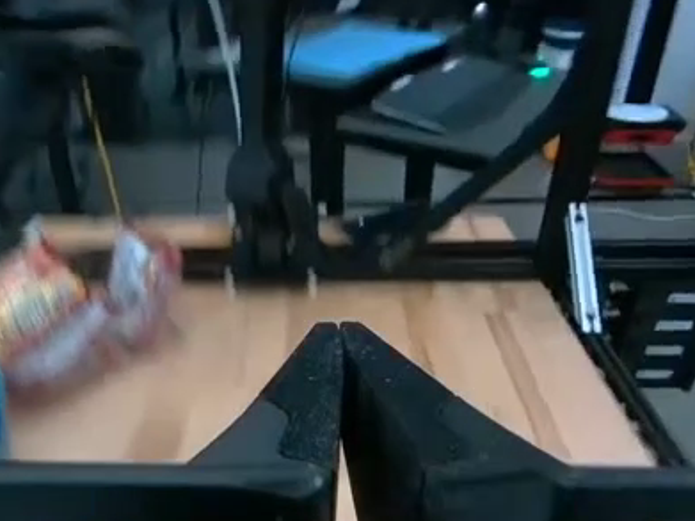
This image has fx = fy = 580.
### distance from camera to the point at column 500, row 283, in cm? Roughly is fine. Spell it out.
Seventy-nine centimetres

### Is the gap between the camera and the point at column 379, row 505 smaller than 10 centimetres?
Yes

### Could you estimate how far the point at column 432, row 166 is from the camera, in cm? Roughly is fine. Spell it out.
One hundred nine centimetres

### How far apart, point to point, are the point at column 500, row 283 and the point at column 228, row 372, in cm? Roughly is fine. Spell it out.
Thirty-eight centimetres

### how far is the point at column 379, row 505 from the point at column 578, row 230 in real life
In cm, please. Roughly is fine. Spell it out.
Seventy centimetres

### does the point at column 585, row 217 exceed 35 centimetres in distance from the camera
Yes

